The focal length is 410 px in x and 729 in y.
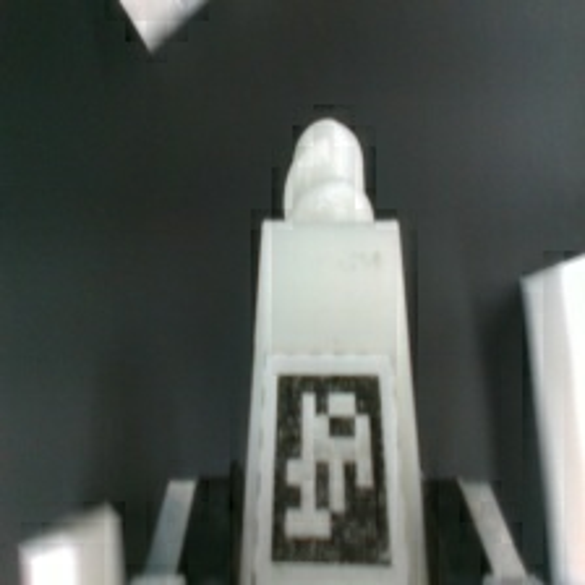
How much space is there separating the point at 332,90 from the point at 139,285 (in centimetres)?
10.4

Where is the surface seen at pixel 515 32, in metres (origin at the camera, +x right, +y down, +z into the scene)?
(0.096, -0.063, 0.181)

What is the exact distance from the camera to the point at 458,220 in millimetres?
182

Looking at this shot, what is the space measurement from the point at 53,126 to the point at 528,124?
0.219 metres

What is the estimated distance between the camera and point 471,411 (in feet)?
0.591

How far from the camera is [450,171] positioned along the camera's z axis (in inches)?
7.21

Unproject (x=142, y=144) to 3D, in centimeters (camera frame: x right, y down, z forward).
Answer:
(-7.3, -3.8, 19.6)

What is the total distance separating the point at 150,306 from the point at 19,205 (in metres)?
0.072

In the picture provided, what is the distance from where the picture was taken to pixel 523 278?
179 mm

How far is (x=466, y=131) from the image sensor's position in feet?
0.599

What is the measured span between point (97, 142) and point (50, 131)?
0.024 meters

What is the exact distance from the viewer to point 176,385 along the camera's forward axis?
0.628ft

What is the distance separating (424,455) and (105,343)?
149mm

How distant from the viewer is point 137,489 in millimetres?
192

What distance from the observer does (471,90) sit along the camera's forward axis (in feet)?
0.599

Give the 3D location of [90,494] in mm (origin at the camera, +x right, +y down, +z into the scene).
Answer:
(-97, 54, 194)

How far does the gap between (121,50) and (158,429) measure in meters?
0.103

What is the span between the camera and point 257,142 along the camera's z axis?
0.191m
